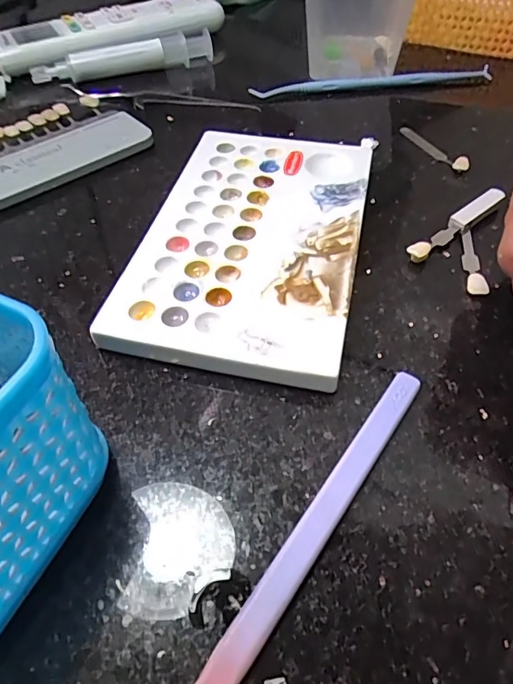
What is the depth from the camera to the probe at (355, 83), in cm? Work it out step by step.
Edge pixels: (251, 95), (489, 74)
Physical span parallel to the image plane ~ 16.0 cm
Span in pixels = sqrt((489 - 251)**2 + (95 - 74)**2) = 239 px
Focal length ~ 490 px
Distance = focal length * physical span / span in pixels = 490 * 16.0 / 239 = 32.8 cm
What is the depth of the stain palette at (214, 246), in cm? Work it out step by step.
Edge pixels: (248, 134), (211, 372)
Physical span parallel to the image plane ~ 11.1 cm
Span in pixels = sqrt((248 - 211)**2 + (372 - 134)**2) = 241 px
Distance = focal length * physical span / span in pixels = 490 * 11.1 / 241 = 22.6 cm
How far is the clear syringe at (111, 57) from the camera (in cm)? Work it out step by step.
Edge pixels: (30, 72), (212, 45)
Physical span parallel to the image plane ~ 13.2 cm
Span in pixels = sqrt((212 - 30)**2 + (72 - 45)**2) = 184 px
Distance = focal length * physical span / span in pixels = 490 * 13.2 / 184 = 35.2 cm
